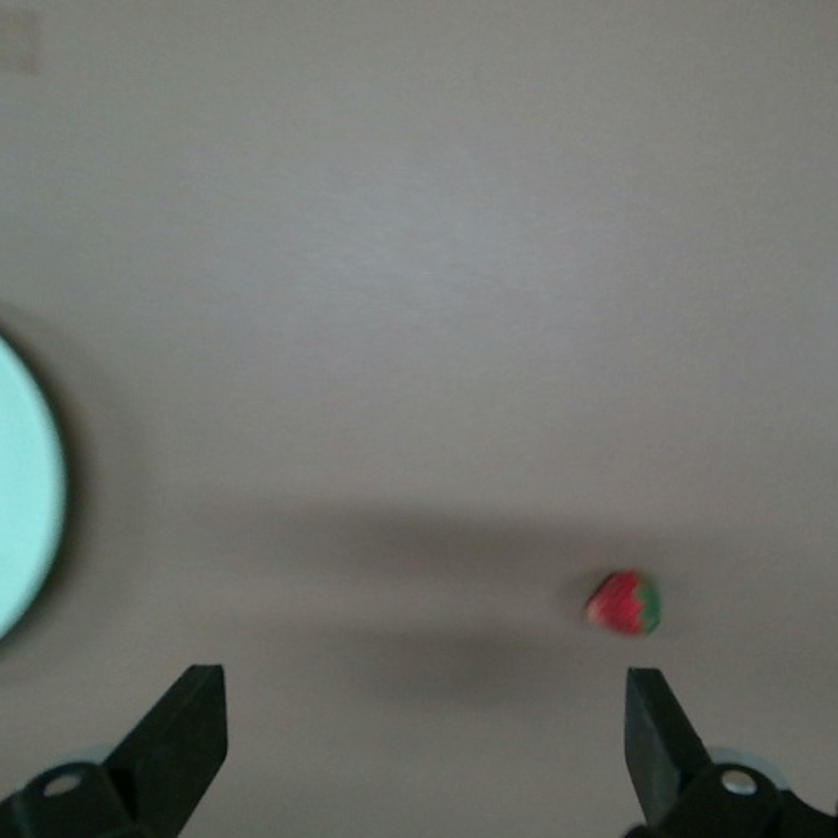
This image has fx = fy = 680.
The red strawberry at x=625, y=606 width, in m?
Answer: Probably around 0.03 meters.
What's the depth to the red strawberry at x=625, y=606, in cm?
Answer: Around 31 centimeters.
